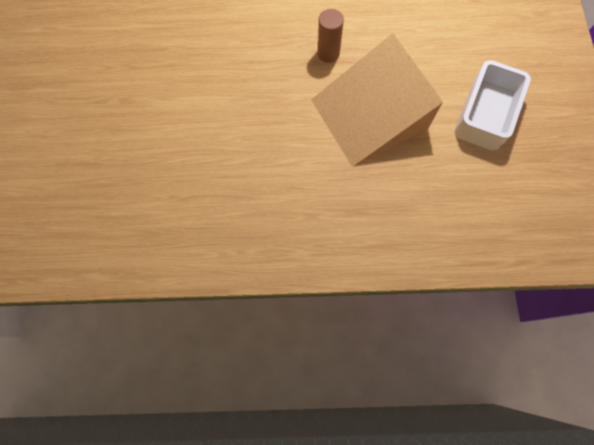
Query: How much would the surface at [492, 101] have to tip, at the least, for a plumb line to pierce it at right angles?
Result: 0 deg
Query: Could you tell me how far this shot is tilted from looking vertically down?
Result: 17 deg
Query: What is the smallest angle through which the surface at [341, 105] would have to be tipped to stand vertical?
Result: 61 deg
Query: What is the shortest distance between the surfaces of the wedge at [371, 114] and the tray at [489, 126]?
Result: 0.040 m
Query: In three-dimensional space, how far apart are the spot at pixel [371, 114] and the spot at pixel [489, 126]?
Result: 0.191 m
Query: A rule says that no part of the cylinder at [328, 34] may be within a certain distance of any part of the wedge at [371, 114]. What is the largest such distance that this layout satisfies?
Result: 0.046 m
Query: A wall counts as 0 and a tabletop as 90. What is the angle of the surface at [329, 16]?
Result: 90 deg
